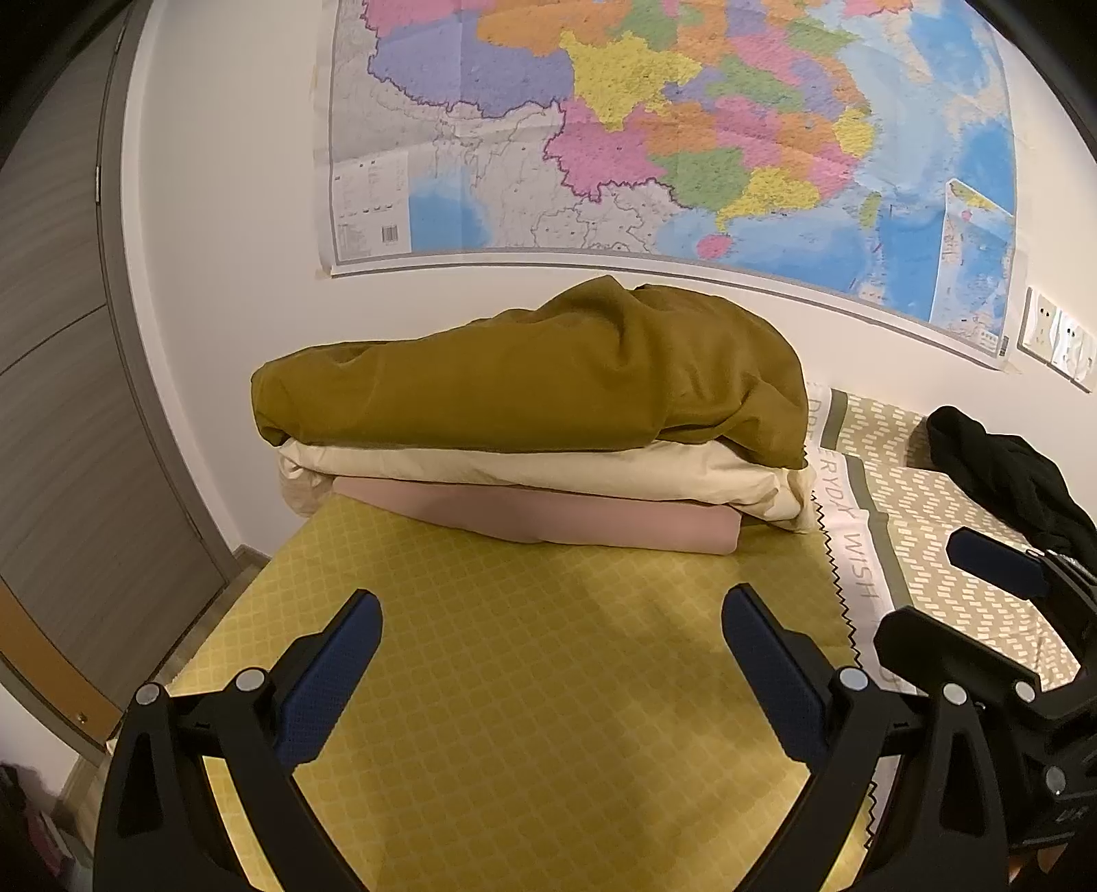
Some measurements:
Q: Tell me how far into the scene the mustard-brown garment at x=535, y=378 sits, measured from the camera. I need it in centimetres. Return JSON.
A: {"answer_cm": 23.9}
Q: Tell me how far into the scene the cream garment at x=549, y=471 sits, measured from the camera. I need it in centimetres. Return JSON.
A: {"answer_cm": 25.0}
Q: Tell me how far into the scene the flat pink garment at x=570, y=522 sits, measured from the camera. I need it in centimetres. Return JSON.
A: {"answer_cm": 26.3}
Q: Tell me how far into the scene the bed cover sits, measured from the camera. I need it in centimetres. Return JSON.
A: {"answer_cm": 19.4}
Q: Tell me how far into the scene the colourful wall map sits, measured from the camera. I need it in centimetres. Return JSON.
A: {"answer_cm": 30.7}
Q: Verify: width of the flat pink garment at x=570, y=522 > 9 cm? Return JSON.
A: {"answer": false}
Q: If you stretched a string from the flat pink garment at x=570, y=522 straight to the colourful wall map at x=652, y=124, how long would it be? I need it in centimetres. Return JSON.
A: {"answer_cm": 39.3}
